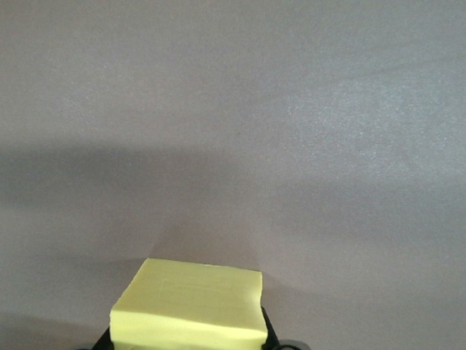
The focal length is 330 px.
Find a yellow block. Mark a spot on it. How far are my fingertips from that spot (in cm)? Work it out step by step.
Where the fingertips would meet: pixel (192, 321), depth ~ 16.4 cm
Yellow block: pixel (188, 327), depth ~ 11.9 cm
Ahead = object depth - fingertip depth = 11.9 - 16.4 = -4.5 cm
Right of the fingertips ~ 0.2 cm
Down from the fingertips ~ -1.4 cm
Total distance = sqrt(ahead**2 + right**2 + down**2) = sqrt((-4.5)**2 + 0.2**2 + (-1.4)**2) = 4.7 cm
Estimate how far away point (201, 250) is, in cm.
17.4
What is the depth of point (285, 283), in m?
0.175
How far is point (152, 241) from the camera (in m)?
0.175
